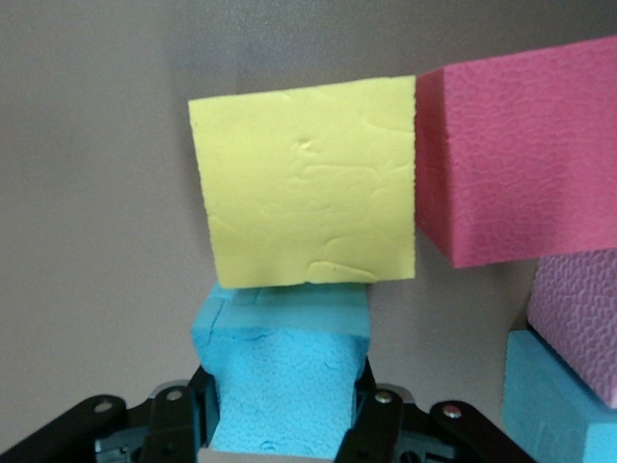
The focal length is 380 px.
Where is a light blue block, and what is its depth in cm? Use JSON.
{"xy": [286, 370], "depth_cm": 12.5}
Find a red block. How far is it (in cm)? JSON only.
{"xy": [521, 159], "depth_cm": 10.5}
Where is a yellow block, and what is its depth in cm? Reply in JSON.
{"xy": [304, 184], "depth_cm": 11.0}
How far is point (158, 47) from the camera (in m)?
0.154
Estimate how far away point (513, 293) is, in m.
0.182
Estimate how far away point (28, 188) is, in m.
0.174
